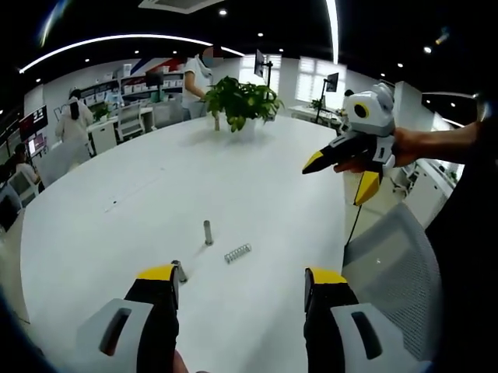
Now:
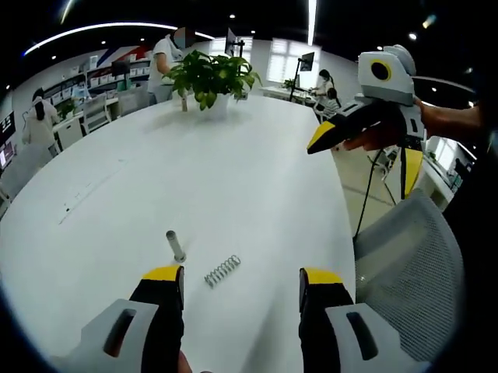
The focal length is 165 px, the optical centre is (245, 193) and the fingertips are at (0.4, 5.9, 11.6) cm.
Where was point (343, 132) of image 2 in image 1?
[332, 159]
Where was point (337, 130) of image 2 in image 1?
[325, 158]
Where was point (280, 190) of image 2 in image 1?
[292, 203]
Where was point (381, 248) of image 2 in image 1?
[366, 255]
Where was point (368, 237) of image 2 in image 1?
[357, 245]
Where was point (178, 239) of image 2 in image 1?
[210, 228]
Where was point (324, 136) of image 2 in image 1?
[315, 161]
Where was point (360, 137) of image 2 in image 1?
[348, 163]
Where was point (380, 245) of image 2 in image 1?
[365, 252]
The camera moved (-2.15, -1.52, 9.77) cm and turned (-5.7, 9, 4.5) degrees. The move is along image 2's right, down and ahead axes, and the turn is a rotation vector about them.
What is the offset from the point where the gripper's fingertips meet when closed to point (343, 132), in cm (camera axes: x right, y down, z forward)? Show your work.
Match in image 1: (332, 159)
Lens distortion: too large to triangulate
Depth by eye ≈ 16.0 cm
Right of the camera ≈ 11.6 cm
Down from the camera ≈ -7.2 cm
From the fingertips = (right, down, depth) - fingertips = (11.6, -7.2, 16.0) - (0.4, 5.9, 11.6) = (11.2, -13.1, 4.4) cm
Between the fingers? no
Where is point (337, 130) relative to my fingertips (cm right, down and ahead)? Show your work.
Match in image 1: (325, 158)
Lens distortion: too large to triangulate
Depth by eye ≈ 15.9 cm
Right of the camera ≈ 10.6 cm
Down from the camera ≈ -7.2 cm
From the fingertips = (right, down, depth) - fingertips = (10.6, -7.2, 15.9) - (0.4, 5.9, 11.6) = (10.2, -13.1, 4.3) cm
Between the fingers? no
